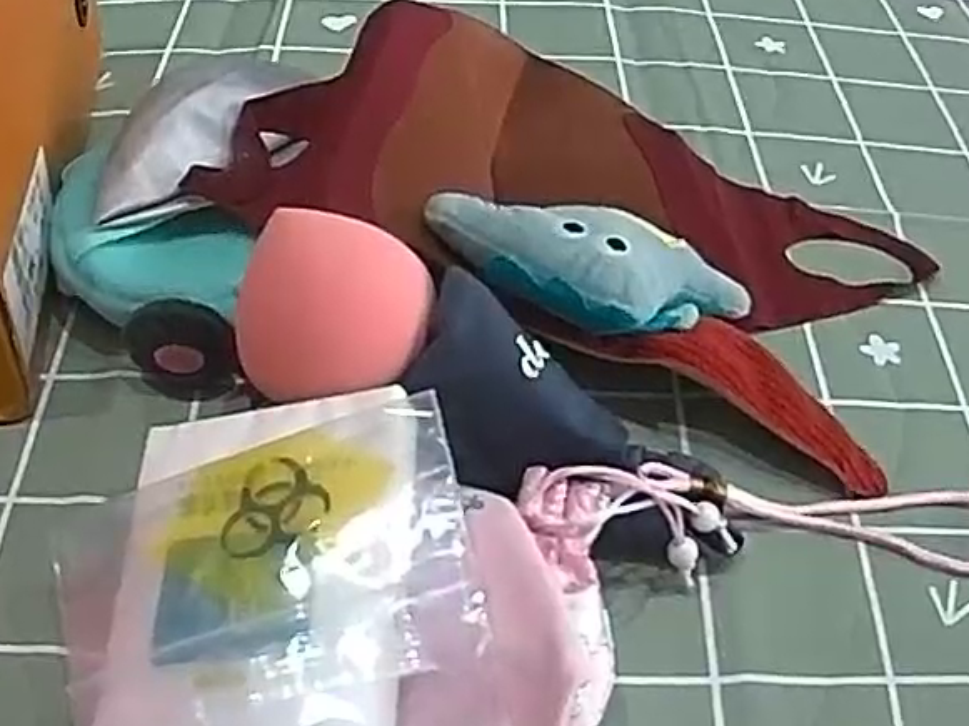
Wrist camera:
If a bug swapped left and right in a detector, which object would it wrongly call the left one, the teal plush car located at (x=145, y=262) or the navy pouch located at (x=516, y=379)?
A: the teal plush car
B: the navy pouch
B
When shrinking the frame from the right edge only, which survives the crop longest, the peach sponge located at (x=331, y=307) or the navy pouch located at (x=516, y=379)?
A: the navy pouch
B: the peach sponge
B
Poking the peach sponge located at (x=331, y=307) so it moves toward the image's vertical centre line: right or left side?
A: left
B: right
A
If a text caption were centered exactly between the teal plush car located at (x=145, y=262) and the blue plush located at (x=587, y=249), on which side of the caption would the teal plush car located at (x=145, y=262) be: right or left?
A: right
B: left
B
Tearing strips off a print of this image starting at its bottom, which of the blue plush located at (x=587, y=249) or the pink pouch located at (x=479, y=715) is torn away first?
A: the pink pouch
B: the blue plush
A
